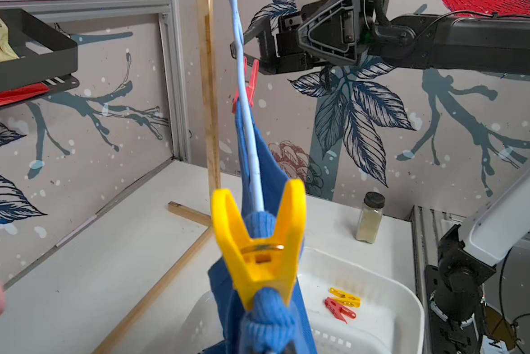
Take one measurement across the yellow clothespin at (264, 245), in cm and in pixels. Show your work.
Actual size: about 2.4 cm
Edge pixels: (221, 251), (302, 240)
Size in the image = sqrt((302 - 221)^2 + (251 - 240)^2) = 82 px
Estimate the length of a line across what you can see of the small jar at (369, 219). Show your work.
Actual size: about 11.1 cm
Edge pixels: (364, 241), (376, 192)
Size in the image = sqrt((376 - 364)^2 + (241 - 192)^2) = 50 px
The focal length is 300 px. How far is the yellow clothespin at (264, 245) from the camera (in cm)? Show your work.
Distance from the camera = focal length * actual size / size in the image = 300 * 2.4 / 82 = 8.8 cm
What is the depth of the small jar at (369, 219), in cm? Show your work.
Distance from the camera = focal length * actual size / size in the image = 300 * 11.1 / 50 = 66.6 cm
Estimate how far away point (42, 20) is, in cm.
50.2
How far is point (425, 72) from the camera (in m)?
0.68
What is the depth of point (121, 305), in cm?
53.4
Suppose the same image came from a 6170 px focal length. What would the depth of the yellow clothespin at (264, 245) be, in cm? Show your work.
Distance from the camera = focal length * actual size / size in the image = 6170 * 2.4 / 82 = 180.6 cm
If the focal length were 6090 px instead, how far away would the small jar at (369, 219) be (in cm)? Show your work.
Distance from the camera = focal length * actual size / size in the image = 6090 * 11.1 / 50 = 1352.0 cm
